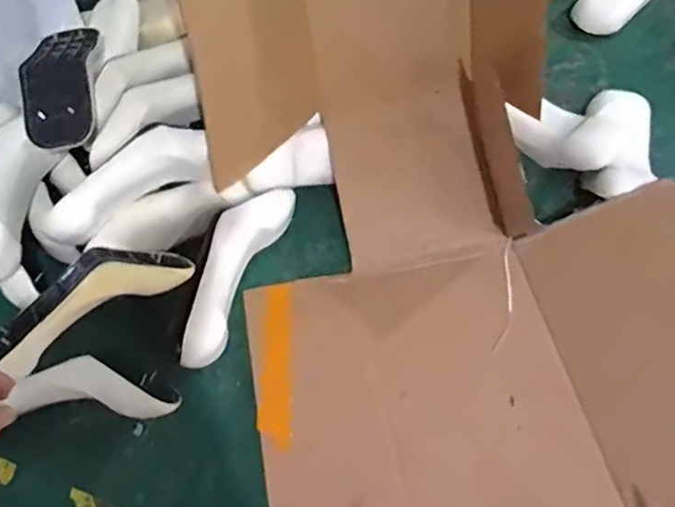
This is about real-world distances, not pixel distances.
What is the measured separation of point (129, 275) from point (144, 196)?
264mm

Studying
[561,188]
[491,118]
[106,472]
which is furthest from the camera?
[561,188]

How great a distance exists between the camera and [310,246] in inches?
62.92

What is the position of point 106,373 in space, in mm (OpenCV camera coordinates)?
(-508, 258, 1284)

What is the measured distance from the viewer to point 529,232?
1553mm

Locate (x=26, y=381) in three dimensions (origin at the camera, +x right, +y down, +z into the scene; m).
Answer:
(-0.646, 0.263, 1.205)

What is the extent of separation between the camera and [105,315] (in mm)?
1261

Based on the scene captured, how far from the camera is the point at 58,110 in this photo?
1.34 m

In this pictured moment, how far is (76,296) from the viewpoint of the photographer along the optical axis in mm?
1206

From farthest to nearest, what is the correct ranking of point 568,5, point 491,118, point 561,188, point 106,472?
1. point 568,5
2. point 561,188
3. point 491,118
4. point 106,472

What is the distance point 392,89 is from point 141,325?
1.13 metres

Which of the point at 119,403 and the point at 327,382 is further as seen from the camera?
the point at 327,382

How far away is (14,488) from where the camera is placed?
1265mm

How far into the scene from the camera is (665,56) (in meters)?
2.07

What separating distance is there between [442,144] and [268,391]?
958 mm

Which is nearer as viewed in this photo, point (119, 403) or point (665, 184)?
point (119, 403)

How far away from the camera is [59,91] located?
1339 millimetres

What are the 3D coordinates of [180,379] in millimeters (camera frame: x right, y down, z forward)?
(-360, 281, 1346)

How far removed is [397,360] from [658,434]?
59.3 centimetres

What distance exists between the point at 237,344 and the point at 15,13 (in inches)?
41.65

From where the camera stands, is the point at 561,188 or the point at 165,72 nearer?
the point at 165,72

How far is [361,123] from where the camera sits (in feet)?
6.53

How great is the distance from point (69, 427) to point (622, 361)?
4.177 ft
